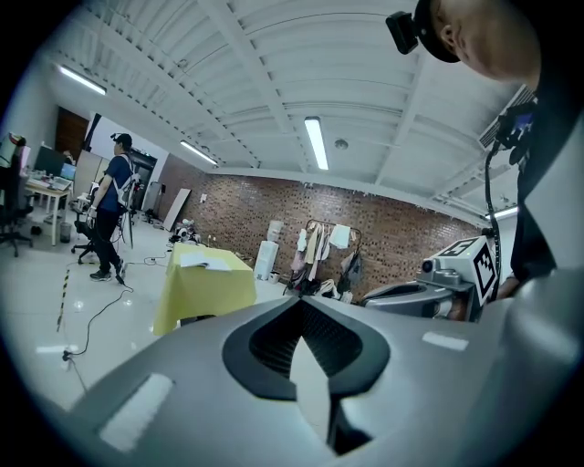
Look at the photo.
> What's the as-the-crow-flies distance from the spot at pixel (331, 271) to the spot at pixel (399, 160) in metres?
It comes to 2.54 m.
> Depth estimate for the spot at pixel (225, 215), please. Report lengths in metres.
About 3.81 m from the camera.
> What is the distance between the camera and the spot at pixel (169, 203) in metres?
4.98 m from the camera.
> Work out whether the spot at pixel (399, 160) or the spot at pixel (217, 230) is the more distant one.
The spot at pixel (217, 230) is more distant.
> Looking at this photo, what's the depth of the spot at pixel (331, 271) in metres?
Somewhere near 2.81 m.
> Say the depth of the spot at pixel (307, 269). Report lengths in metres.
I'd say 2.52 m.
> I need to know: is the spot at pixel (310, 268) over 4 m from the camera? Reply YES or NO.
NO
